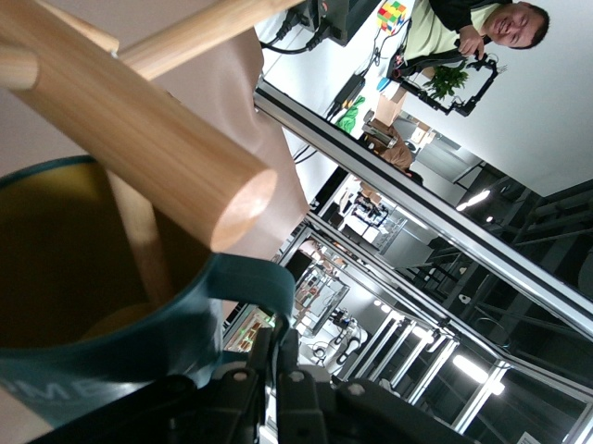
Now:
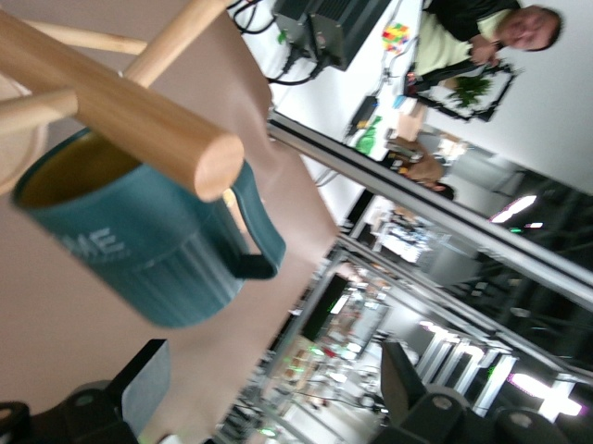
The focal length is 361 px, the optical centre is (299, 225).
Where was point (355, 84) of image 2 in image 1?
[345, 60]
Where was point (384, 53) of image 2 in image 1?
[377, 31]
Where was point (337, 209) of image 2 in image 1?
[310, 187]
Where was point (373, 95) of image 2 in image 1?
[361, 75]
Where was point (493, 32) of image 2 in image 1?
[481, 25]
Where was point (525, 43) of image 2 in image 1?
[510, 39]
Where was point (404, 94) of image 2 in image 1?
[388, 77]
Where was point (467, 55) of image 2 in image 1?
[453, 46]
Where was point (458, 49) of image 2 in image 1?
[445, 38]
